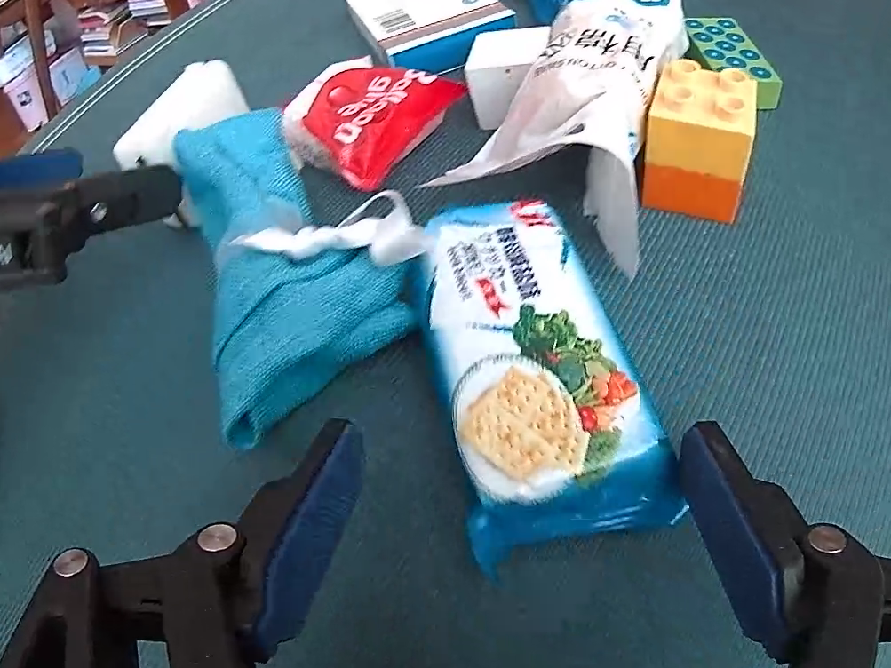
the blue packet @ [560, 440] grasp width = 4.1 cm
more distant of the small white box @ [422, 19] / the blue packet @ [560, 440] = the small white box
